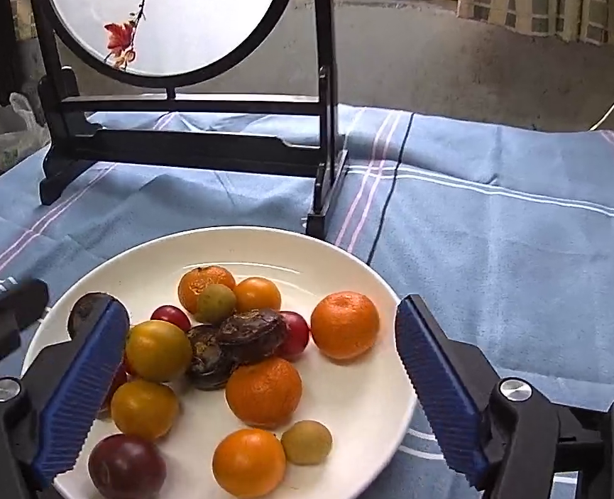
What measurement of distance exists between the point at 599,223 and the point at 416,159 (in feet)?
0.76

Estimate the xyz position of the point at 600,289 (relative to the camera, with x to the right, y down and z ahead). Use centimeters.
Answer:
(25.8, 4.4, 32.1)

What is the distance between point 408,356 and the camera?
12.0 cm

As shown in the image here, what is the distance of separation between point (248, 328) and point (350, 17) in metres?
0.94

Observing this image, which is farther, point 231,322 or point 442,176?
point 442,176

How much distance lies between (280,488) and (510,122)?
3.399 feet

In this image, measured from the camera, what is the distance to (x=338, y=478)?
21.0 centimetres

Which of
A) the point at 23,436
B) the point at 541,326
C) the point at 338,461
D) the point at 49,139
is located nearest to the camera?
the point at 23,436

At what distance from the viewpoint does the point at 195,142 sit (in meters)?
0.46

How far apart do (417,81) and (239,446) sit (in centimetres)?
100.3

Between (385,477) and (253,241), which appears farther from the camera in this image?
(253,241)

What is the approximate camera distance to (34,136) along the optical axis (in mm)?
1061

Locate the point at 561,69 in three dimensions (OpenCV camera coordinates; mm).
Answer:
(629, -405, 863)

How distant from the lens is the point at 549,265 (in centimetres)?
35.4

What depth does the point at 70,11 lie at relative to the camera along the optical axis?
1.227 ft

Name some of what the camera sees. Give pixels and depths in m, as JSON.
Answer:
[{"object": "white plate", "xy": [352, 273], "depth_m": 0.323}, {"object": "blue striped tablecloth", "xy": [544, 245], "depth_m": 0.375}]

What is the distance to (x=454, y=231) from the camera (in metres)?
0.40

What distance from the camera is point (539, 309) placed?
31.7 centimetres
